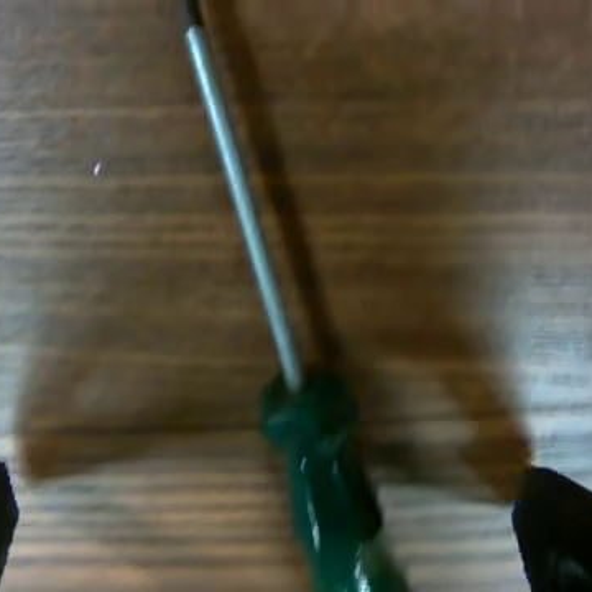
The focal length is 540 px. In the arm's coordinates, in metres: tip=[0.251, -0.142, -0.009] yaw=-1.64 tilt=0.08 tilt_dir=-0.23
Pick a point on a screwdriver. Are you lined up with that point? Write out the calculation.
Screwdriver: pixel (316, 453)
Where the gripper would land: (261, 476)
Error right in the picture ≈ 0.008 m
Error up in the picture ≈ 0.013 m
Picture right, in the arm's axes = (cos(yaw), sin(yaw)) = (cos(-1.64), sin(-1.64)) = (-0.069, -0.998)
Picture up, in the arm's axes = (-sin(yaw), cos(yaw)) = (0.998, -0.069)
Move = error right * picture right + error up * picture up = 0.008 * (-0.069, -0.998) + 0.013 * (0.998, -0.069) = (0.012, -0.009) m
Goal = tip + move = (0.251, -0.142) + (0.012, -0.009) = (0.263, -0.151) m
Length of the move = sqrt(0.012^2 + (-0.009)^2) = 0.015 m
Lined up (within 0.02 m)? 0.015 < 0.02, so yes
